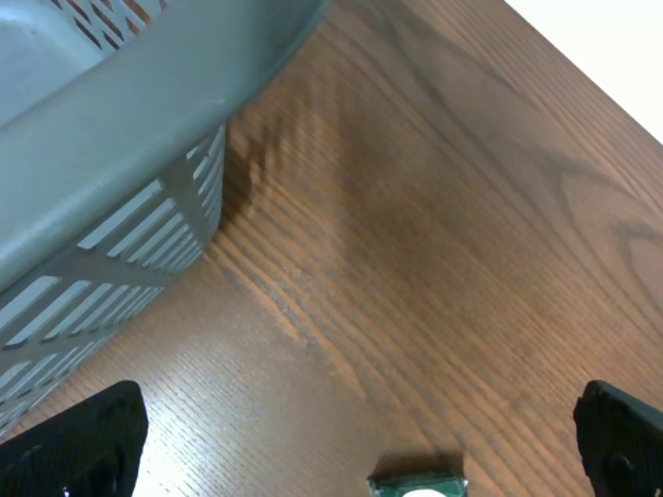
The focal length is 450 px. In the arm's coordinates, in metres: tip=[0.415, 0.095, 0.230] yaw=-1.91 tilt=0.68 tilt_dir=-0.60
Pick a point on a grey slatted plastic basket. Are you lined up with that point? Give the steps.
Grey slatted plastic basket: pixel (69, 112)
Spot straight below the gripper: (286, 358)
Offset right in the picture ≈ -0.055 m
Offset up in the picture ≈ 0.055 m
Picture right, in the arm's axes = (cos(yaw), sin(yaw)) = (cos(-1.91), sin(-1.91)) = (-0.333, -0.943)
Picture up, in the arm's axes = (-sin(yaw), cos(yaw)) = (0.943, -0.333)
Move = offset right * picture right + offset up * picture up = -0.055 * (-0.333, -0.943) + 0.055 * (0.943, -0.333) = (0.070, 0.034) m
Goal = tip + move = (0.415, 0.095) + (0.070, 0.034) = (0.485, 0.129) m
Distance to move = sqrt(0.070^2 + 0.034^2) = 0.078 m
Lined up (within 0.02 m)? 0.078 >= 0.02, so no
